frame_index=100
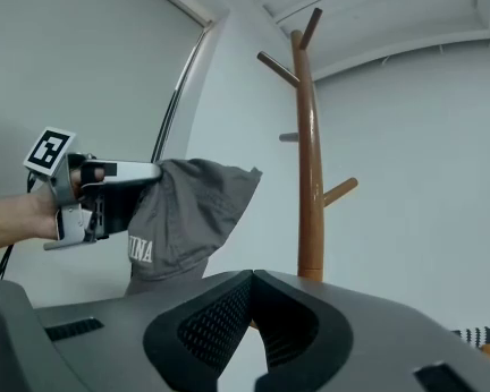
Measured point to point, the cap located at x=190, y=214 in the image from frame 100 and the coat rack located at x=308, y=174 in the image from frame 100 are 16.9 cm apart.
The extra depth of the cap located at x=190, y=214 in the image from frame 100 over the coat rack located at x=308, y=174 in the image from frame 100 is 3.4 cm.
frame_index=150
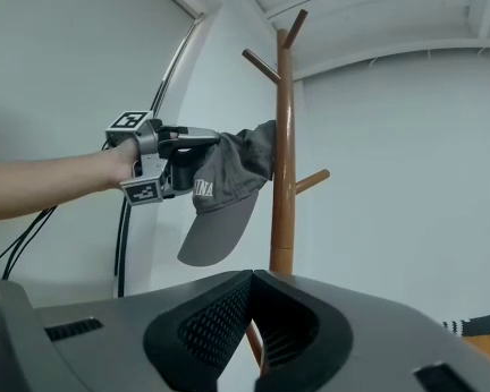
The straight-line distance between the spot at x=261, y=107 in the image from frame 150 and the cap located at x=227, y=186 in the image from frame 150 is 89.8 cm.
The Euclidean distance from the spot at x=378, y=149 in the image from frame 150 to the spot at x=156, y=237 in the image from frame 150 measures 132.0 cm.
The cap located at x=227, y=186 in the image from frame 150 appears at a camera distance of 26.1 cm.
